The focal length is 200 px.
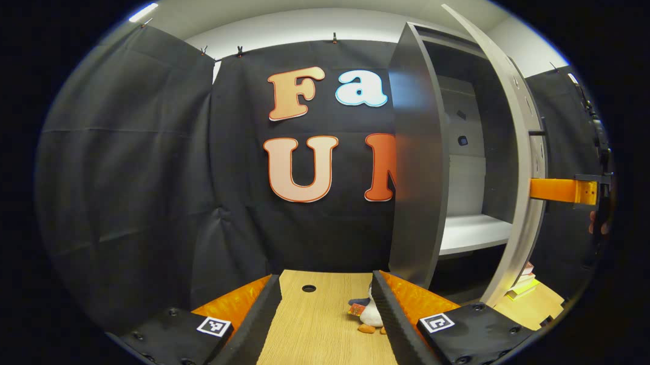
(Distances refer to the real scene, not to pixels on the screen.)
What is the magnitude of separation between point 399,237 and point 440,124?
42.7cm

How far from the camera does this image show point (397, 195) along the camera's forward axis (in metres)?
0.634

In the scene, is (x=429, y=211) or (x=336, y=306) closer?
(x=429, y=211)

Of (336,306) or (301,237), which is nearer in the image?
(336,306)

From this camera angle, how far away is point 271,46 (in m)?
0.816

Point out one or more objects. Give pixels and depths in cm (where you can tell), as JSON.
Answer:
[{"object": "white shelf", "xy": [474, 232], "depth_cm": 38.3}, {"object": "wooden table", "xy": [311, 344]}, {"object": "small penguin toy", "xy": [368, 315], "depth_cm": 41.1}, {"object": "grey cabinet", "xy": [417, 168], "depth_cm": 44.6}]

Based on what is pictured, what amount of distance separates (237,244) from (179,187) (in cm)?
42.6

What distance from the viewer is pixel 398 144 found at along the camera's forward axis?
61.2 centimetres

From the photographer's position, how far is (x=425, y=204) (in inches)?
15.35

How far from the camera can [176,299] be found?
0.475 m

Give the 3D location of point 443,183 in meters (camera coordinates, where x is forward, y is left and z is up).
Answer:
(0.310, -0.218, 0.000)

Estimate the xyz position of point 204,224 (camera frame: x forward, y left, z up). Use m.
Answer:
(0.719, 0.529, -0.204)

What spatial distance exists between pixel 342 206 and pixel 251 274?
2.105 ft

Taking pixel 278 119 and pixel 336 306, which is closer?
pixel 336 306

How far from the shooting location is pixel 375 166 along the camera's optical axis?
78.3 centimetres

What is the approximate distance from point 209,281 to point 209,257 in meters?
0.132

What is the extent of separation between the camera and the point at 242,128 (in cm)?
83.0

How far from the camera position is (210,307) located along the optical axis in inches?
3.04
